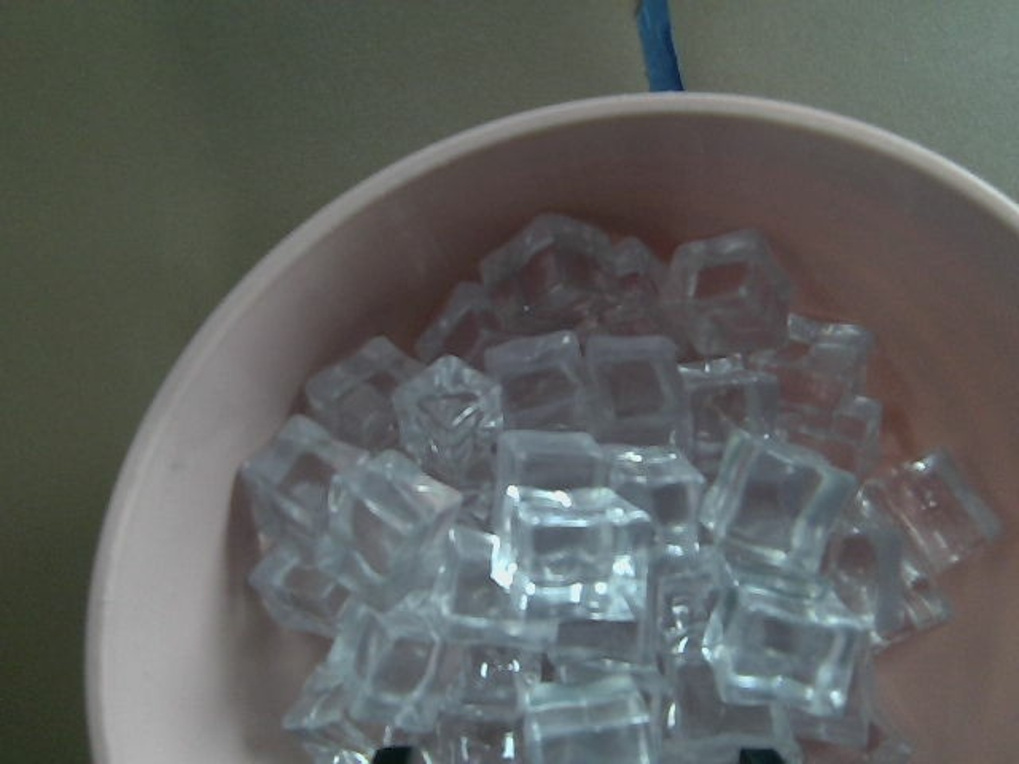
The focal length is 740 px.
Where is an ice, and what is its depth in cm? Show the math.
Pixel: (347, 393)
Edge pixels: (342, 438), (377, 336)
Apparent span = √((377 − 342)² + (438 − 336)²) = 108 px
Real span ≈ 2.6 cm
Depth = focal length × real span ÷ apparent span = 740 × 2.6 ÷ 108 = 17.8 cm
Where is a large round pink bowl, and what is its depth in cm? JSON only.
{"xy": [894, 239], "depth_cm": 14.7}
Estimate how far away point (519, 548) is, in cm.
15.0
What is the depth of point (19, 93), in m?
0.212
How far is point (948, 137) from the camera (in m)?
0.222
